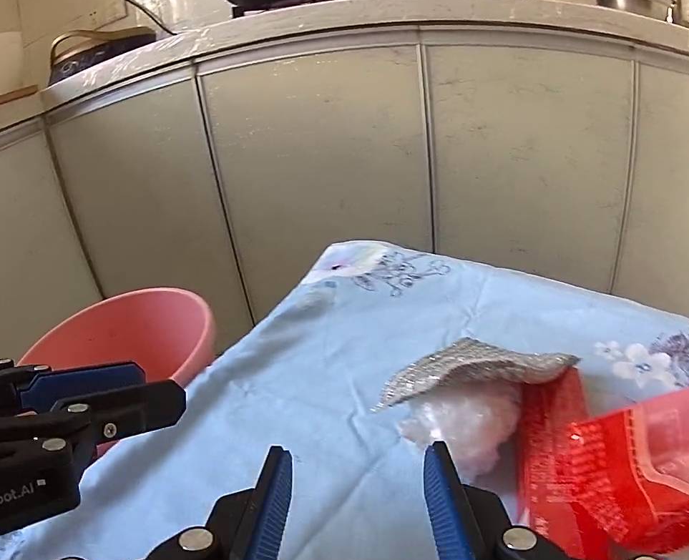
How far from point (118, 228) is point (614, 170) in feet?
3.340

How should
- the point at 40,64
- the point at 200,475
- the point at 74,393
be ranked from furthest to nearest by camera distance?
the point at 40,64
the point at 200,475
the point at 74,393

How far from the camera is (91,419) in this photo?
120mm

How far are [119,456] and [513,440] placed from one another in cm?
24.2

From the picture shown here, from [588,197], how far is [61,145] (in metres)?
1.078

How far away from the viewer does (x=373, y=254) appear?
426 mm

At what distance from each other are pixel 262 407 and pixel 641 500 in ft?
0.768

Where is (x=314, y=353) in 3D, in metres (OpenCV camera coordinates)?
(-0.023, 0.056, 0.331)

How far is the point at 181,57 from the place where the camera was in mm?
682

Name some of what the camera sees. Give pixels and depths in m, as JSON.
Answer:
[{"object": "pale blue floral tablecloth", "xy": [327, 444], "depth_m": 0.251}, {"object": "silver foil bag", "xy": [470, 369], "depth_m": 0.185}]

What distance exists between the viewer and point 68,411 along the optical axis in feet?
0.379

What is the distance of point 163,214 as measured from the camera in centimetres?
85.4

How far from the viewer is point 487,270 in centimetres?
38.0

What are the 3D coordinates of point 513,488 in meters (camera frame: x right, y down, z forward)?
(0.091, 0.109, 0.204)

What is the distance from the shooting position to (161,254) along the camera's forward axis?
35.40 inches

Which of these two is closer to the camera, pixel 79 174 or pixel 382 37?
pixel 382 37

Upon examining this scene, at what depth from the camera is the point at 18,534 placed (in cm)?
18.3

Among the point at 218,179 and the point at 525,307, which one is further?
the point at 218,179
